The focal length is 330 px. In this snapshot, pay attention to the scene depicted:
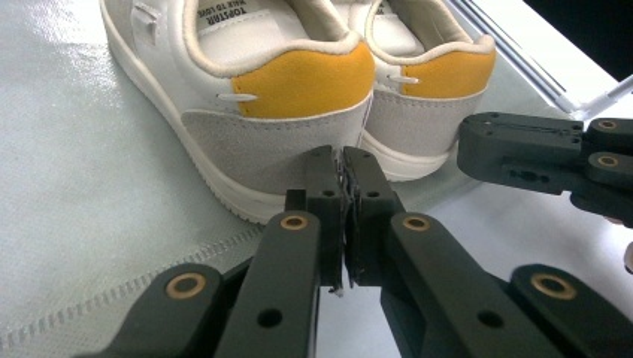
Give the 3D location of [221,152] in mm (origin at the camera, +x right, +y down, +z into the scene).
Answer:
(-31, -9, 104)

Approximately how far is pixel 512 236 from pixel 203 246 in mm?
155

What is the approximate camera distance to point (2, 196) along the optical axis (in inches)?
4.34

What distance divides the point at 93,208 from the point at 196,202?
1.39 inches

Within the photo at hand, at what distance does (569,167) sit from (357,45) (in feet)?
0.297

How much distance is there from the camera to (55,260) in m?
0.105

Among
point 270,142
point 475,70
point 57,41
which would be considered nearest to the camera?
point 270,142

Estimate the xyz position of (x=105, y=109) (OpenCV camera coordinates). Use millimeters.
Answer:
(-91, -30, 139)

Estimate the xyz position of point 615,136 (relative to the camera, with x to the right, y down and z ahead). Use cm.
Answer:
(10.9, -1.6, 11.7)

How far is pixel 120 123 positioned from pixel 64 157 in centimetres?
2.5

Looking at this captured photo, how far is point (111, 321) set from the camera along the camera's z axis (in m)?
0.101

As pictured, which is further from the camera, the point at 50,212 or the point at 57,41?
the point at 57,41

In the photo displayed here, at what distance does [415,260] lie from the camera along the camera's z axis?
2.41 inches

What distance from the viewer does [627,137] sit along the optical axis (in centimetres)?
11.6

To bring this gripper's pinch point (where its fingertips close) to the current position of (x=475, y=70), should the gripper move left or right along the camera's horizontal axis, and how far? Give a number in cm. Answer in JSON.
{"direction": "right", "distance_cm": 5.4}

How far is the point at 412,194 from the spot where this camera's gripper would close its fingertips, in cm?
7.2

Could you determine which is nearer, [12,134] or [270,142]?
[270,142]

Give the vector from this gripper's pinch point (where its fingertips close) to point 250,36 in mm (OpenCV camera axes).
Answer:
(-29, -48, 12)

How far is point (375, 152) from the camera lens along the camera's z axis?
0.474 feet

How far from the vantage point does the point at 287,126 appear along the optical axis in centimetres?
9.8

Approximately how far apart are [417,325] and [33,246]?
120 millimetres

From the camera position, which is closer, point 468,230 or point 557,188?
point 557,188

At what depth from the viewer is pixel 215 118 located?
0.101m

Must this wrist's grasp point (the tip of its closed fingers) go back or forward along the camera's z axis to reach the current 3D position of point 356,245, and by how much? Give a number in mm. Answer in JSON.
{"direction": "back", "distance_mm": 26}

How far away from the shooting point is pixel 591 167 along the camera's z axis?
10.7cm

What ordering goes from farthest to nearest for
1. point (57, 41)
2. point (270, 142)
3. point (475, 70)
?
point (57, 41)
point (475, 70)
point (270, 142)

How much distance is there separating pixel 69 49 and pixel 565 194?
28.6 cm
